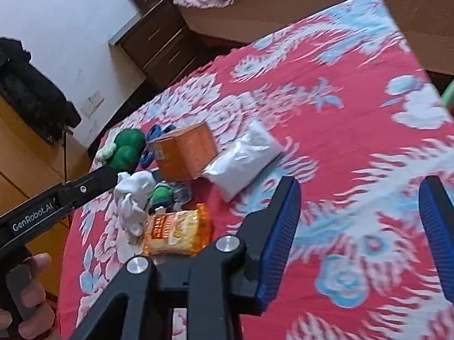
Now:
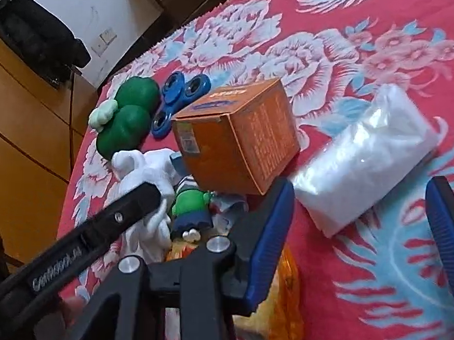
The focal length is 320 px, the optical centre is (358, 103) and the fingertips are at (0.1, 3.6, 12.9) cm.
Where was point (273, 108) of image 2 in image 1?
[202, 135]
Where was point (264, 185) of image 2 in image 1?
[195, 174]
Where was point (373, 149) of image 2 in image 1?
[242, 152]
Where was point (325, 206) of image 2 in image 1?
[221, 182]
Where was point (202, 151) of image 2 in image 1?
[165, 157]
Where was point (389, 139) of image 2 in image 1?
[250, 147]
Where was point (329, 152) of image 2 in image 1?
[223, 154]
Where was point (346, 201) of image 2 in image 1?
[231, 180]
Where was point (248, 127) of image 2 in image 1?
[186, 143]
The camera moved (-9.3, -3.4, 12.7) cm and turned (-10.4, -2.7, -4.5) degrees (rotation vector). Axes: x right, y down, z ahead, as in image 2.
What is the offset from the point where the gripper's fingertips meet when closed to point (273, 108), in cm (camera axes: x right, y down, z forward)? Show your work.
Match in image 1: (202, 135)
Lens distortion: too large to triangulate
Estimated depth: about 15.6 cm
Right of the camera = (x - centre x) * depth / focal length = (273 - 358) * 15.6 / 320 = -4.1 cm
Down from the camera = (y - centre y) * depth / focal length = (108 - 103) * 15.6 / 320 = 0.2 cm
Offset = (right, down, depth) - fingertips = (-4.1, 0.2, 15.6) - (0.1, 3.6, 12.9) = (-4.2, -3.4, 2.7) cm
Would closing now pinch that exact spot? no
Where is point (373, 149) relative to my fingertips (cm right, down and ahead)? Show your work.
Match in image 1: (242, 152)
Lens distortion: too large to triangulate
Estimated depth: about 13.4 cm
Right of the camera = (x - centre x) * depth / focal length = (373 - 358) * 13.4 / 320 = 0.6 cm
Down from the camera = (y - centre y) * depth / focal length = (149 - 103) * 13.4 / 320 = 1.9 cm
Offset = (right, down, depth) - fingertips = (0.6, 1.9, 13.4) - (0.1, 3.6, 12.9) = (0.5, -1.7, 0.5) cm
Would closing now pinch that exact spot? maybe
